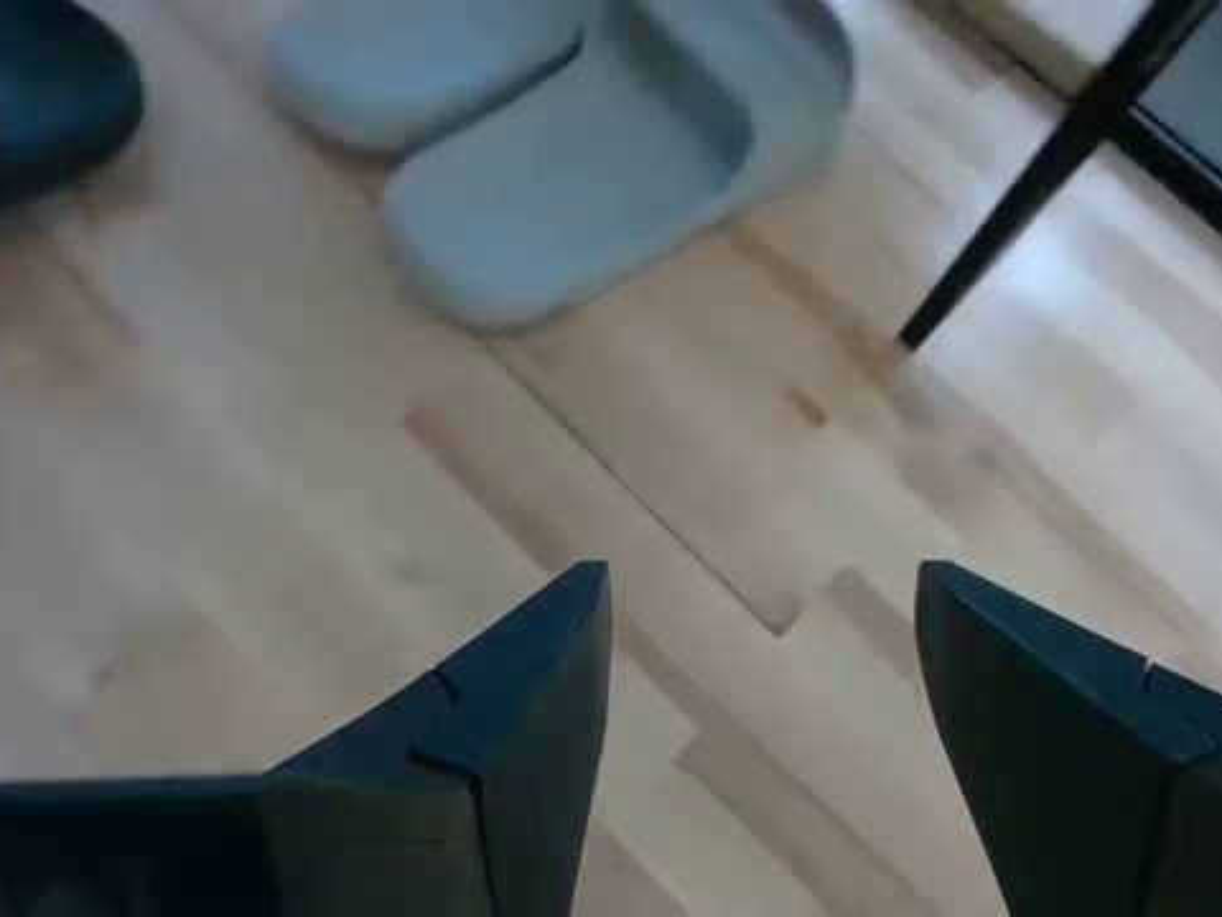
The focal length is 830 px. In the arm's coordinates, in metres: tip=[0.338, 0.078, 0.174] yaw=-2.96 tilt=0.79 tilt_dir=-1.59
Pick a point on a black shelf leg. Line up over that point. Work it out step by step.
Black shelf leg: pixel (1045, 177)
Spot straight below the gripper: (627, 736)
Error right in the image ~ 0.121 m
Error up in the image ~ 0.174 m
Image right, in the arm's axes = (cos(yaw), sin(yaw)) = (cos(-2.96), sin(-2.96)) = (-0.984, -0.181)
Image up, in the arm's axes = (-sin(yaw), cos(yaw)) = (0.181, -0.984)
Move = error right * image right + error up * image up = 0.121 * (-0.984, -0.181) + 0.174 * (0.181, -0.984) = (-0.088, -0.193) m
Target = tip + move = (0.338, 0.078) + (-0.088, -0.193) = (0.250, -0.115) m
Distance to move = sqrt((-0.088)**2 + (-0.193)**2) = 0.212 m
Lined up before the move (within 0.02 m)? 0.212 >= 0.02, so no
